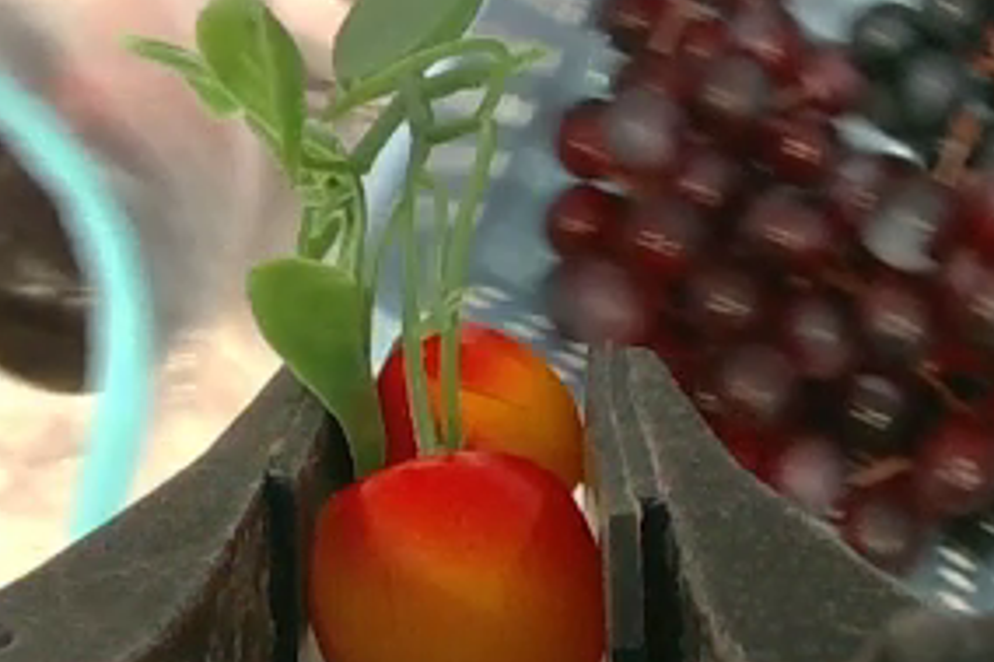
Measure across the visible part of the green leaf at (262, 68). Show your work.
Actual span ≈ 1.7 cm
Endpoints: (209, 3), (304, 120)
Span in the image = √((304 - 209)² + (120 - 3)²) = 151 px
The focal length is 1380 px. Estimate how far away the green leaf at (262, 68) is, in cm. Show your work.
Distance = focal length × actual span / span in the image = 1380 × 1.7 / 151 = 15.5 cm
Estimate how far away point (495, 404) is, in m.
0.133
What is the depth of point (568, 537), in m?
0.112
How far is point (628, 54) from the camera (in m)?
0.359
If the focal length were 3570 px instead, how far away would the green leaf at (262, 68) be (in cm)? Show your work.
Distance = focal length × actual span / span in the image = 3570 × 1.7 / 151 = 40.2 cm
